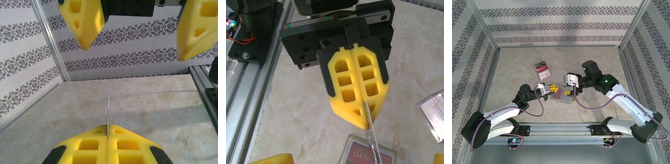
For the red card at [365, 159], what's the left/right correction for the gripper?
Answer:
0.5 centimetres to the right.
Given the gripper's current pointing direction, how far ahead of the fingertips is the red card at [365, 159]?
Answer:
19.3 centimetres.
